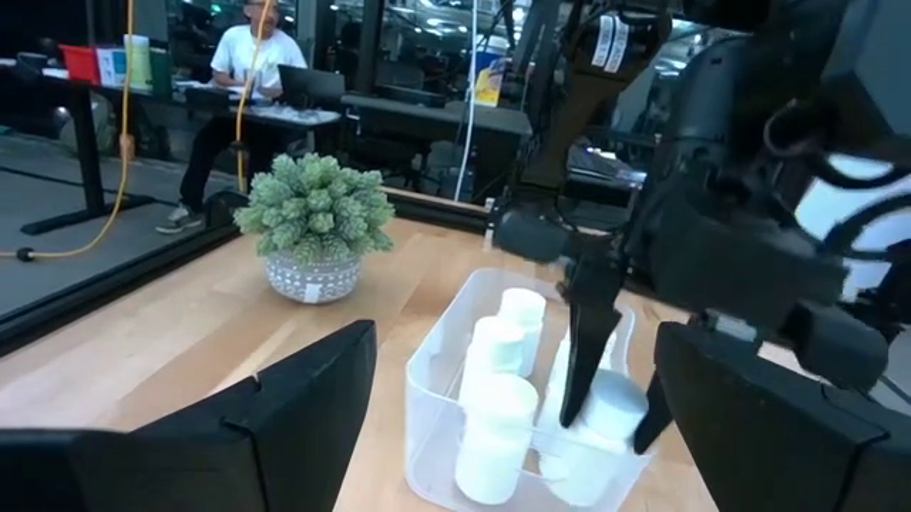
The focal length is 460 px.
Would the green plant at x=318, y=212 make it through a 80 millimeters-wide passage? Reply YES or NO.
NO
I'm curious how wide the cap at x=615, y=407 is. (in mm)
about 29 millimeters
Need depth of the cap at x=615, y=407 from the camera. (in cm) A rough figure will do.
about 24 centimeters
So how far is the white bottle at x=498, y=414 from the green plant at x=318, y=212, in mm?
about 256 millimeters
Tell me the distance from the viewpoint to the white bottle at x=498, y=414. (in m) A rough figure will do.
about 0.24 meters
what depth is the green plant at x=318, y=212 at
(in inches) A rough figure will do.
about 16 inches
